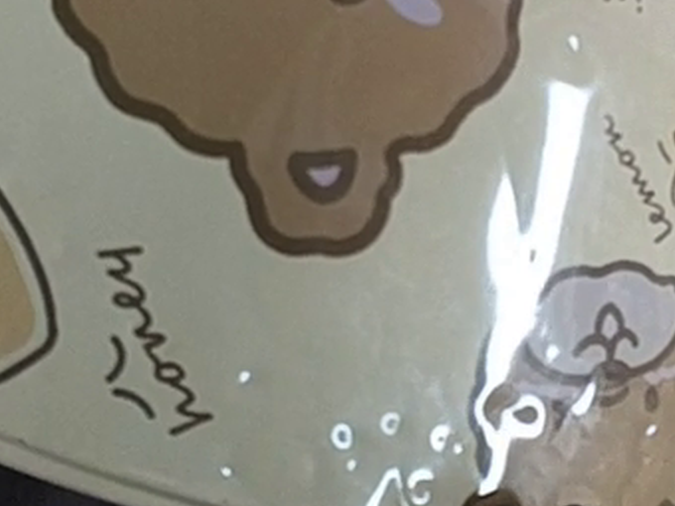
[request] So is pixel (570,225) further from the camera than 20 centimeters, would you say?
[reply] no
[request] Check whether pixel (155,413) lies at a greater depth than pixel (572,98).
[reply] no
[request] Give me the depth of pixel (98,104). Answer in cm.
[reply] approximately 7.8 centimeters
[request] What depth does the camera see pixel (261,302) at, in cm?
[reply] approximately 8.5 centimeters
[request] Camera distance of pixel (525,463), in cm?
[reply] approximately 9.6 centimeters
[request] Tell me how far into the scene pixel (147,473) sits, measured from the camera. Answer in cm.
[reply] approximately 7.9 centimeters
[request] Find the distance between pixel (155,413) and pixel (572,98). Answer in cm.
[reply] approximately 7.8 centimeters
